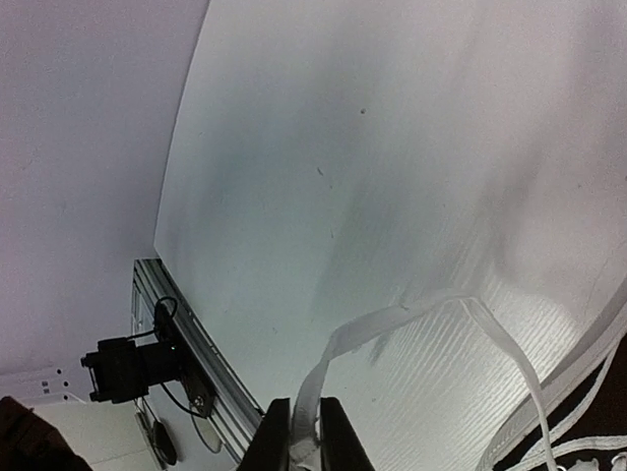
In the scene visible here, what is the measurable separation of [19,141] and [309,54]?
0.398m

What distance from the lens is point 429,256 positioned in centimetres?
21.8

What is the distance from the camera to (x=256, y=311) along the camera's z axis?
361 millimetres

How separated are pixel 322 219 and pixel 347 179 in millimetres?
40

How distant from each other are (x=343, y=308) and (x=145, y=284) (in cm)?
44.9

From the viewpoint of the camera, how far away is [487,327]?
0.626ft

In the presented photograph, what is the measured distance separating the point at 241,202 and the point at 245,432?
28.1 centimetres

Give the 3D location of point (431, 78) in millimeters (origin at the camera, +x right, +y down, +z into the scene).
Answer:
(78, -103, 205)

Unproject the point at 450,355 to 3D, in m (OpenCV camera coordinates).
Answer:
(0.090, 0.079, 0.208)

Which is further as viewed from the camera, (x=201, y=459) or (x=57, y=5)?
(x=201, y=459)

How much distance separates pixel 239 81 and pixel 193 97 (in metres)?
0.123

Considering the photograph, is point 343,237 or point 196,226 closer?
point 343,237

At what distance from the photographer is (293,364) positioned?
0.324m

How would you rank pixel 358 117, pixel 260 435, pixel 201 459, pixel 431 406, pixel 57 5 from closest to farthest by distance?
1. pixel 260 435
2. pixel 431 406
3. pixel 358 117
4. pixel 57 5
5. pixel 201 459

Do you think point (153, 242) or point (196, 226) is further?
point (153, 242)

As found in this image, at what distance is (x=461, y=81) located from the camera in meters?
0.191

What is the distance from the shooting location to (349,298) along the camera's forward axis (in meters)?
0.269

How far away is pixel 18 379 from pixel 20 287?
0.592ft

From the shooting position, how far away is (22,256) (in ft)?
1.355

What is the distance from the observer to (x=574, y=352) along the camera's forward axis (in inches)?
5.94

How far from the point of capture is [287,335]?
327 mm

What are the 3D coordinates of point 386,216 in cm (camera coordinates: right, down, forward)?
(5.1, -1.3, 24.1)

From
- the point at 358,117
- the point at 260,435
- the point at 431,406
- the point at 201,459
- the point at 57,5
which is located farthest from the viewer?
the point at 201,459
